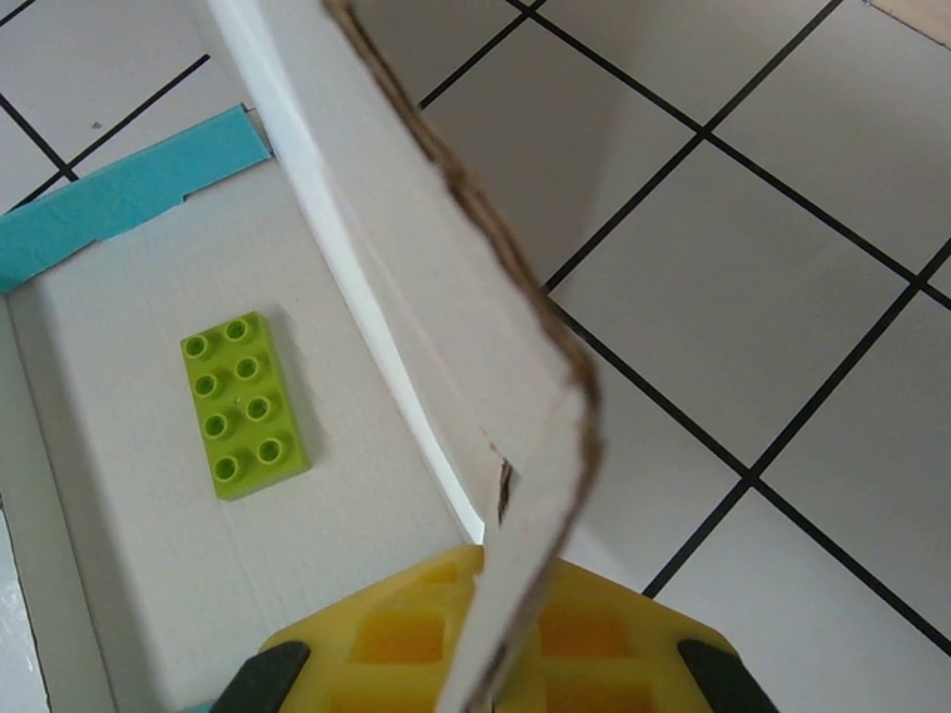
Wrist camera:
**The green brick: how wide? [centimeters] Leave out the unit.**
3.3

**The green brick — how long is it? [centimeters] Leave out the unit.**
6.4

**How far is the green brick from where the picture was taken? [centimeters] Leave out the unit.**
20.9

